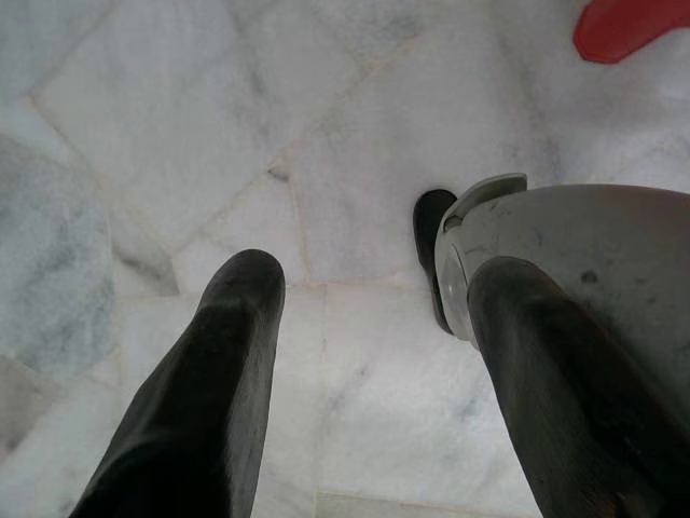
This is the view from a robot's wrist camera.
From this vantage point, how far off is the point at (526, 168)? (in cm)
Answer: Approximately 58.8 cm
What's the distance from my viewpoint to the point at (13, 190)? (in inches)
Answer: Approximately 26.3 in
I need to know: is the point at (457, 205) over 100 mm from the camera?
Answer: Yes
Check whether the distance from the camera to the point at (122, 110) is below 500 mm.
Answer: No
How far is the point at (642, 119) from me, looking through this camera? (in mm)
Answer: Approximately 570 mm
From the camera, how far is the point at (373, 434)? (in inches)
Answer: Approximately 25.8 in
